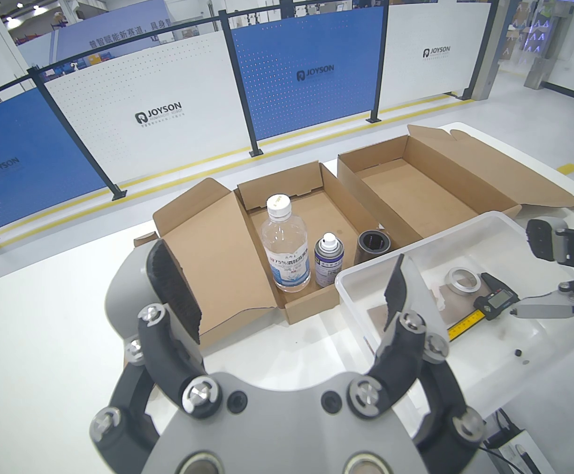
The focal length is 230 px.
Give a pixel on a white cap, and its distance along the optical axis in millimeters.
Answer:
(279, 206), 275 millimeters

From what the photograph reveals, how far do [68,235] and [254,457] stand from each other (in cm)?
269.4

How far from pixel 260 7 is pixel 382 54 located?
1.247m

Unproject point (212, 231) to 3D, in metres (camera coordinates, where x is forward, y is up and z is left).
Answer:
(0.456, 0.011, 0.152)

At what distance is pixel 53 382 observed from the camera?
1.090 ft

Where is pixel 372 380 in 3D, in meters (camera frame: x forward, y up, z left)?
(0.061, -0.040, -0.024)

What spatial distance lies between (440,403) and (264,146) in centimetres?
262.5

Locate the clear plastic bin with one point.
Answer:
(364,271)

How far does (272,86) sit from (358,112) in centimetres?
106.0

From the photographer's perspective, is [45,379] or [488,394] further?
[45,379]

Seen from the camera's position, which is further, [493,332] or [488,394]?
[493,332]

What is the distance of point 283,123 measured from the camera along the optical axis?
2388mm

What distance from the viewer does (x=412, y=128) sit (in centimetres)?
61.5

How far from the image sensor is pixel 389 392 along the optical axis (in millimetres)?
63

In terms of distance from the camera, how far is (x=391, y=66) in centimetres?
230.7

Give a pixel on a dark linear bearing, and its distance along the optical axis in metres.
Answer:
(371, 247), 0.382 metres

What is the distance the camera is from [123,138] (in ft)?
6.467

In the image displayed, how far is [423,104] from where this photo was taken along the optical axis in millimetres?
2719

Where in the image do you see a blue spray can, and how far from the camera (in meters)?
(329,261), 0.335 meters

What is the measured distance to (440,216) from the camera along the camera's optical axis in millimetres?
477

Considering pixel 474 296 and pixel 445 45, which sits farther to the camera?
pixel 445 45
